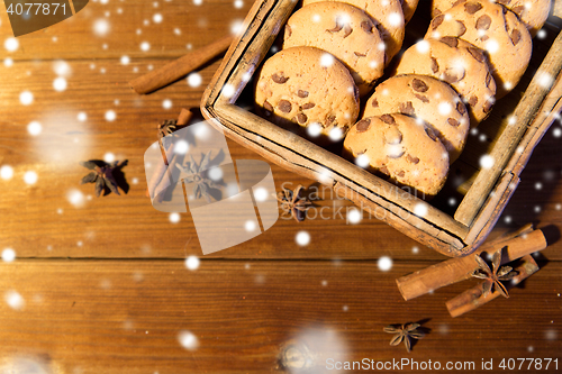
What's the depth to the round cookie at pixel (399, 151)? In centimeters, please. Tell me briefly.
In this image, the depth of the round cookie at pixel (399, 151) is roughly 21.3cm.
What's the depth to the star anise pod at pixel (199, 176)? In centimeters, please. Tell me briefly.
In this image, the depth of the star anise pod at pixel (199, 176) is roughly 27.2cm.
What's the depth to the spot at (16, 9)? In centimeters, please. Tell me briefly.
In this image, the depth of the spot at (16, 9) is roughly 29.5cm.
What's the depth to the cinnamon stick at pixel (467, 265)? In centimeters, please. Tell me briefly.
In this image, the depth of the cinnamon stick at pixel (467, 265) is roughly 26.6cm.
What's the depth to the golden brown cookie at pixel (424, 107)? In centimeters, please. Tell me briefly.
In this image, the depth of the golden brown cookie at pixel (424, 107) is roughly 21.7cm.
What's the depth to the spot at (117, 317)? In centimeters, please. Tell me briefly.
In this image, the depth of the spot at (117, 317) is roughly 27.6cm.
